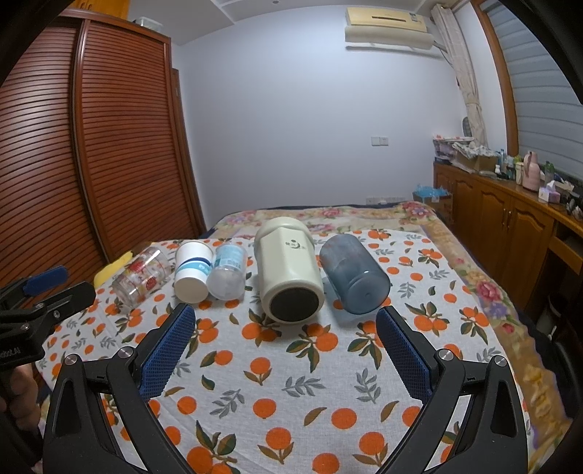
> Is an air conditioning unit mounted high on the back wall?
Yes, it is.
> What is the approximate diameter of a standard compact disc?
A standard compact disc is approximately 12 centimetres in diameter.
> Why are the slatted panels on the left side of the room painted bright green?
The slatted panels on the left are reddish-brown, not bright green.
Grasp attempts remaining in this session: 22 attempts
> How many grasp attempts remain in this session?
22 attempts
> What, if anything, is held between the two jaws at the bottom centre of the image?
Nothing is held between those jaws.
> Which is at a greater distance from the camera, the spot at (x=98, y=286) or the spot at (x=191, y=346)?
The spot at (x=98, y=286) sits farther back.
